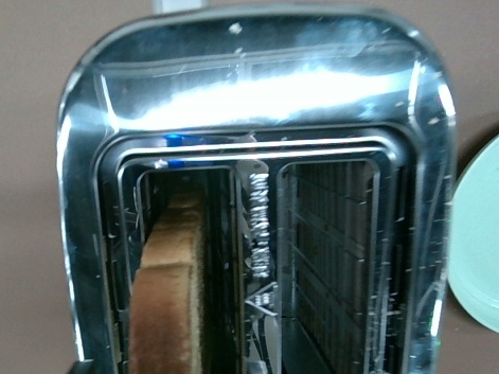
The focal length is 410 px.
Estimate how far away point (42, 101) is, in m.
0.315
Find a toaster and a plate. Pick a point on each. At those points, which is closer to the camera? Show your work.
Toaster: pixel (308, 114), depth: about 14.2 cm
Plate: pixel (489, 262), depth: about 34.7 cm
Depths: 14.2 < 34.7
Answer: toaster
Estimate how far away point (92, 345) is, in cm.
16.4
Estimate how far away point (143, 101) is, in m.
0.140
